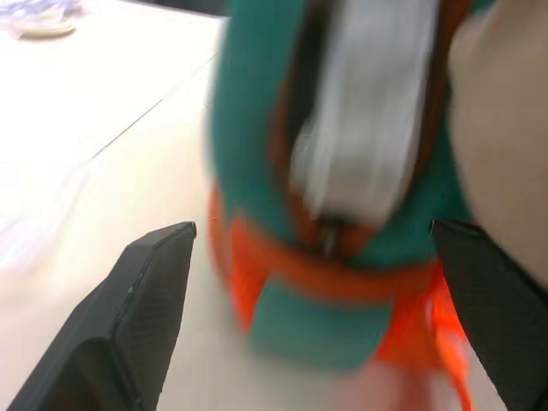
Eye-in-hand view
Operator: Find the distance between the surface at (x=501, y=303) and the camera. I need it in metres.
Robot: 0.068m
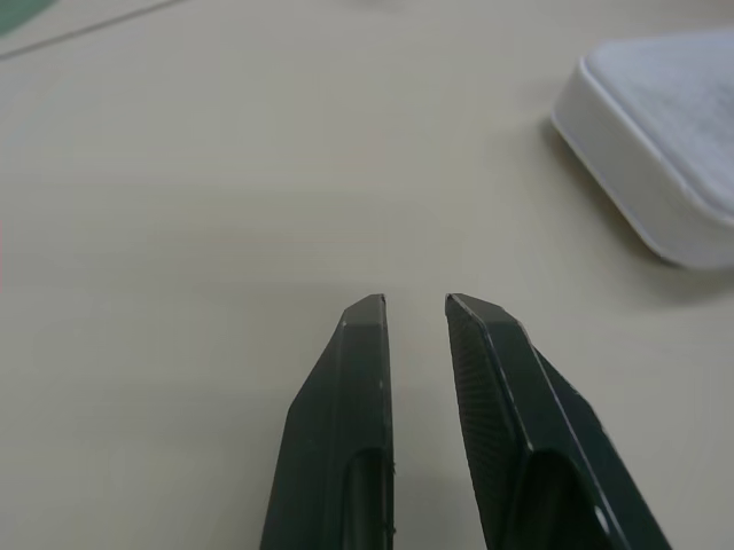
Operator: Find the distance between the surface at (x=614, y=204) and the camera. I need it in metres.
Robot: 0.157m
